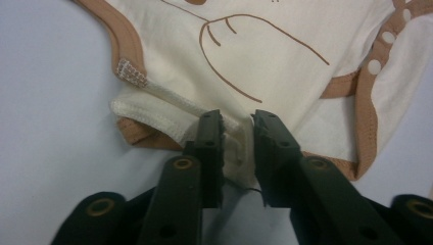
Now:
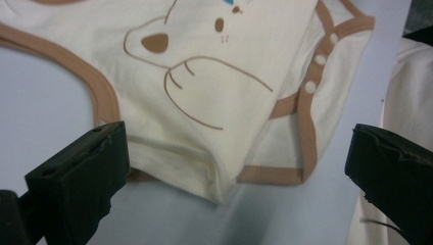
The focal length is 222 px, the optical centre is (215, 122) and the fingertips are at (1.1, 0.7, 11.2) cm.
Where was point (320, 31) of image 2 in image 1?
[389, 5]
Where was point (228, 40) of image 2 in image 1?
[279, 0]
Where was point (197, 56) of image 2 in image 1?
[241, 14]
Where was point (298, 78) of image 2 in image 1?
[359, 55]
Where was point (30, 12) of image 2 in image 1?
out of view
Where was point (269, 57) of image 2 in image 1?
[326, 26]
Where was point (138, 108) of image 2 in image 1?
[166, 61]
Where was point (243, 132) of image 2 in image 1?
[287, 108]
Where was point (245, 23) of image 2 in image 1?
out of view
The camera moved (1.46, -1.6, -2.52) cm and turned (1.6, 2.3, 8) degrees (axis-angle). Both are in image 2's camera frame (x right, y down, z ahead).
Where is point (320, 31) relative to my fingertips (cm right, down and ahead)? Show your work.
Match in image 1: (389, 5)
Lens distortion: small
With the camera's turn undone = (389, 5) rotated by (-1.6, -2.3, -8) degrees = (356, -5)
Disparity in x = 356 − 320 = 36 px
Pixels from centre = 356 − 215 = 141 px
Depth = (focal length × move right − pixels from centre × move ahead) / disparity = (222 × 1.46 − 141 × (-2.52)) / 36 = (324.12 − (-355.32)) / 36 = 679.44 / 36 = 18.9 cm
Right of the camera = (x − centre x) × depth / focal length = (320 − 215) × 18.9 / 222 = 8.9 cm
Down from the camera = (y − centre y) × depth / focal length = (31 − 122) × 18.9 / 222 = -7.7 cm
From the fingertips = (right, down, depth) − fingertips = (8.9, -7.7, 18.9) − (1.1, 0.7, 11.2) = (7.8, -8.4, 7.7) cm
Is that point where the fingertips would close? no
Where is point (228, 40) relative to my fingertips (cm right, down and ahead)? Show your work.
Match in image 1: (279, 0)
Lens distortion: small
With the camera's turn undone = (279, 0) rotated by (-1.6, -2.3, -8) degrees = (252, 2)
Disparity in y = 2 − 40 = -38 px
Pixels from centre = 2 − 122 = -120 px
Depth = (focal length × move down − pixels from centre × move ahead) / disparity = (222 × (-1.6) − (-120) × (-2.52)) / (-38) = (-355.2 − 302.4) / (-38) = -657.6 / (-38) = 17.3 cm
Right of the camera = (x − centre x) × depth / focal length = (228 − 215) × 17.3 / 222 = 1.0 cm
Down from the camera = (y − centre y) × depth / focal length = (40 − 122) × 17.3 / 222 = -6.4 cm
From the fingertips = (right, down, depth) − fingertips = (1.0, -6.4, 17.3) − (1.1, 0.7, 11.2) = (-0.1, -7.1, 6.1) cm
Is that point where the fingertips would close? no
